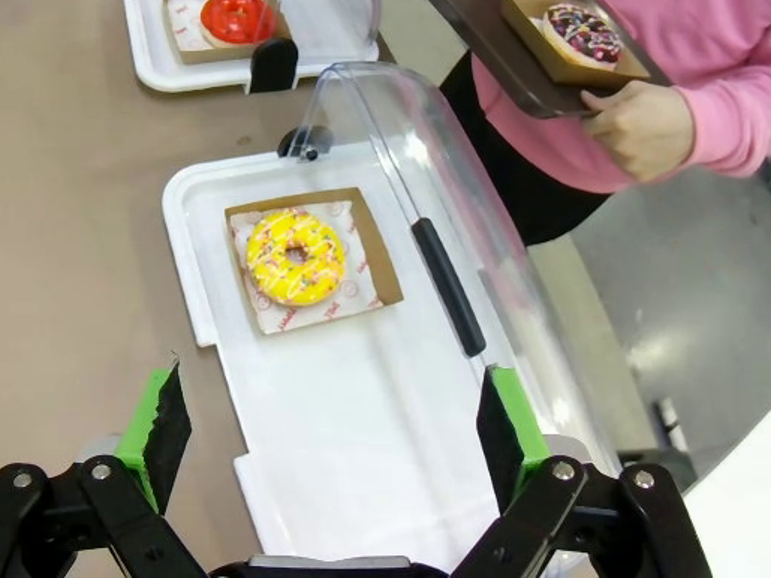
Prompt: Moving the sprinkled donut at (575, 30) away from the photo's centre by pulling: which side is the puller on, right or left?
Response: Right.

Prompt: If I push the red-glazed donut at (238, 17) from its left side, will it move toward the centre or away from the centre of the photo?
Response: Toward the centre.

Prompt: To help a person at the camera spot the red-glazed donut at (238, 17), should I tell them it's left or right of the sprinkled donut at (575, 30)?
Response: Left.

